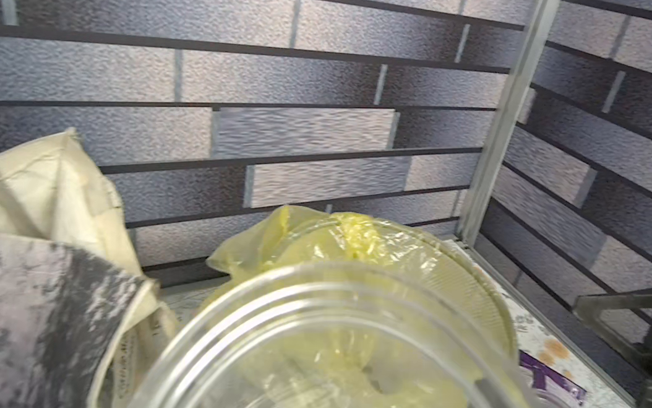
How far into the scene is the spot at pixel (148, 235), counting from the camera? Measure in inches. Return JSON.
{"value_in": 27.0}
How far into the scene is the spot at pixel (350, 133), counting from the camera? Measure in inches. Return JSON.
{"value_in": 30.5}
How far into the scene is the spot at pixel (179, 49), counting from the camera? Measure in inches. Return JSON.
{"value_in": 22.1}
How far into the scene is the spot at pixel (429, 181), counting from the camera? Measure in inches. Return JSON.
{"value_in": 37.1}
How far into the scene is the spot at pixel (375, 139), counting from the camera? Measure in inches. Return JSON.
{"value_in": 31.8}
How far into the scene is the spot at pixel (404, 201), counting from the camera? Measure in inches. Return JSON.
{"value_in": 36.9}
